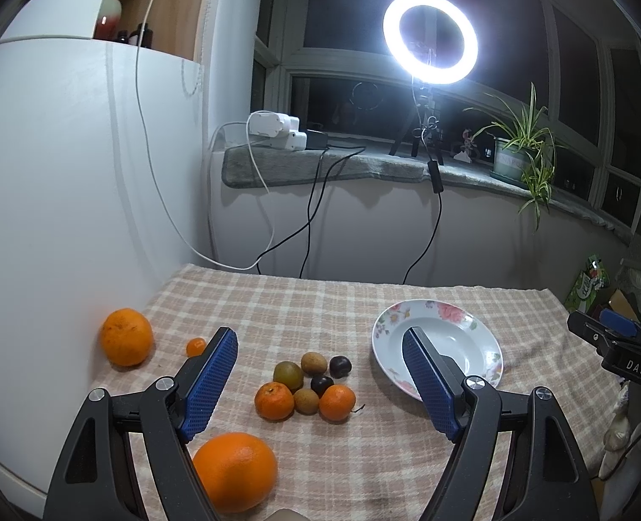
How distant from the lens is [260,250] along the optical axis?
0.60 meters

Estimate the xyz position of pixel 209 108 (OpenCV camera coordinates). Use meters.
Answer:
(-0.235, -0.323, 0.448)

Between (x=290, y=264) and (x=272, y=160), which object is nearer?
(x=272, y=160)

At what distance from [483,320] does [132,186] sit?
0.58 m

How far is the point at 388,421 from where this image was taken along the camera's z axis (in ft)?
0.74

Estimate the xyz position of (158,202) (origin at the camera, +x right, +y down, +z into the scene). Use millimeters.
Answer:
(-264, -95, 360)

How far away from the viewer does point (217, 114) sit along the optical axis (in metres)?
0.49

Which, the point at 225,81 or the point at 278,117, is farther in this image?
the point at 225,81

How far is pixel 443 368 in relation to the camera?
79 millimetres

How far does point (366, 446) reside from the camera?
0.20 metres

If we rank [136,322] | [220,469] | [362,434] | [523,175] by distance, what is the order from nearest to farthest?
[220,469], [362,434], [136,322], [523,175]

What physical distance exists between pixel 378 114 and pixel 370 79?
0.611ft

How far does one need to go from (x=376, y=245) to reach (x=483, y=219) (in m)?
0.28

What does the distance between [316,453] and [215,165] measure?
0.54 metres

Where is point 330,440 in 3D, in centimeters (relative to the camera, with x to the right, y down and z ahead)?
(1.0, 17.1, 20.5)

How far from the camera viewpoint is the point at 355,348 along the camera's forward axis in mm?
316

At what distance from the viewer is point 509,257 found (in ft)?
1.89

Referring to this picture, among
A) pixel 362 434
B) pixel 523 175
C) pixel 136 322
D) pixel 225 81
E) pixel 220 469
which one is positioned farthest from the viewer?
pixel 225 81

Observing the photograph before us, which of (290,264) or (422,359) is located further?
(290,264)

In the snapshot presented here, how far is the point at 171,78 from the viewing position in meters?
0.30

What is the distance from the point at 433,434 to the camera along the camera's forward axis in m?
0.20

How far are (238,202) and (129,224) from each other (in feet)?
0.92

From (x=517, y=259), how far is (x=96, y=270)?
89.6 centimetres
